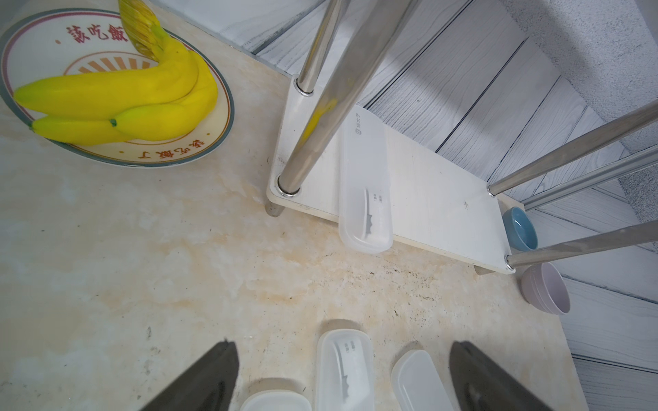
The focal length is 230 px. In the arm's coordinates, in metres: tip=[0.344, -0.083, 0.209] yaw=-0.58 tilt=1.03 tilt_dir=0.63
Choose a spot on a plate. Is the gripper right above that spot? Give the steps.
Plate: at (69, 41)
Going straight down, the gripper lands at: (244, 344)
Gap right in the image ≈ -0.231 m
Gap up in the image ≈ 0.274 m
Image right, in the arm's axes = (cos(yaw), sin(yaw)) = (cos(-0.58), sin(-0.58)) = (0.836, -0.548)
Image up, in the arm's axes = (-sin(yaw), cos(yaw)) = (0.548, 0.836)
Move = gap right × image right + gap up × image up = -0.231 × (0.836, -0.548) + 0.274 × (0.548, 0.836) = (-0.043, 0.356) m
Goal = tip + move = (0.344, -0.083) + (-0.043, 0.356) = (0.301, 0.273) m
Distance to move = √((-0.043)² + 0.356²) = 0.359 m
Lined up (within 0.02 m)? 0.359 ≥ 0.02, so no
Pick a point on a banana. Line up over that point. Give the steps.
Banana: at (156, 122)
Going straight down, the gripper lands at: (244, 344)
Gap right in the image ≈ -0.125 m
Gap up in the image ≈ 0.182 m
Image right, in the arm's axes = (cos(yaw), sin(yaw)) = (cos(-0.58), sin(-0.58)) = (0.836, -0.548)
Image up, in the arm's axes = (-sin(yaw), cos(yaw)) = (0.548, 0.836)
Move = gap right × image right + gap up × image up = -0.125 × (0.836, -0.548) + 0.182 × (0.548, 0.836) = (-0.005, 0.221) m
Goal = tip + move = (0.344, -0.083) + (-0.005, 0.221) = (0.339, 0.138) m
Distance to move = √((-0.005)² + 0.221²) = 0.221 m
Lined up before moving (within 0.02 m)? 0.221 ≥ 0.02, so no
